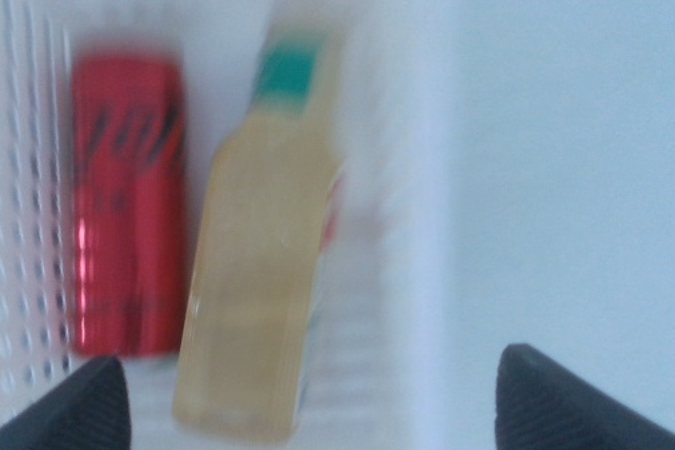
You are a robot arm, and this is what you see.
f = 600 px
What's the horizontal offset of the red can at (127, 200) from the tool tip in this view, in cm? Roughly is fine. left 7 cm
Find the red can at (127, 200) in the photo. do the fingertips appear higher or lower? lower
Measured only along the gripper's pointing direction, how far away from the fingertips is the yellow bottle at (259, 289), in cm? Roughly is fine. 11 cm
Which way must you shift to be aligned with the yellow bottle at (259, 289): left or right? left
